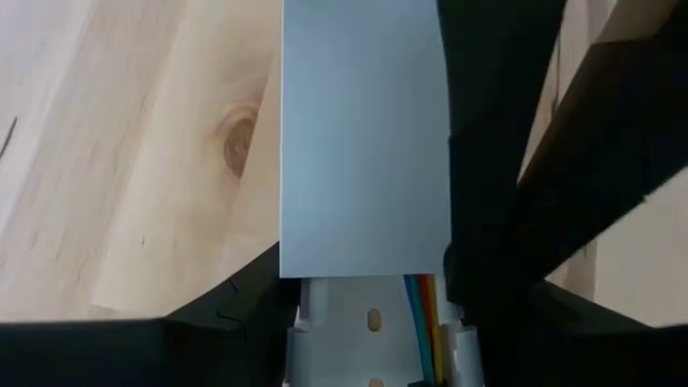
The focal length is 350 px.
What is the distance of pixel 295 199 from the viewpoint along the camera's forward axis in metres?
0.081

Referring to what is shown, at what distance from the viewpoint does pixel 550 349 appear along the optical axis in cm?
6.1

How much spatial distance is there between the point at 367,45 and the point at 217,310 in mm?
66

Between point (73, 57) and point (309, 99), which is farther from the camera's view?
point (73, 57)

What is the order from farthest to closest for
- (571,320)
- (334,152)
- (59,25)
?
(59,25)
(334,152)
(571,320)

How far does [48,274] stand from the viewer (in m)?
0.112

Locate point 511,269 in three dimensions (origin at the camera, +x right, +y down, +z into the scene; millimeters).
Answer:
(30, 13, 63)

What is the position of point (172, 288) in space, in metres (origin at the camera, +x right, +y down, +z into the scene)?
(-0.055, 0.029, 0.109)

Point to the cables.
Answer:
(421, 306)

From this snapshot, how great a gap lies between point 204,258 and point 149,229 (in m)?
0.021

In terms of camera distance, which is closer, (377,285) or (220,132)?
(377,285)

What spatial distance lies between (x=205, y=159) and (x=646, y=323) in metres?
0.142

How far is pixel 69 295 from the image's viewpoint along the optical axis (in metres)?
0.110

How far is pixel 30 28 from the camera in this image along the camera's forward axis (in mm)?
130

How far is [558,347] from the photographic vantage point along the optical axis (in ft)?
0.195

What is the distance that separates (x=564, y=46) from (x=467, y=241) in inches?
4.10

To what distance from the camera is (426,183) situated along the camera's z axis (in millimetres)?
82

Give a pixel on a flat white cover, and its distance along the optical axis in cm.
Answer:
[366, 141], 8.2 cm

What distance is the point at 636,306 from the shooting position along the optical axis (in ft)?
0.321
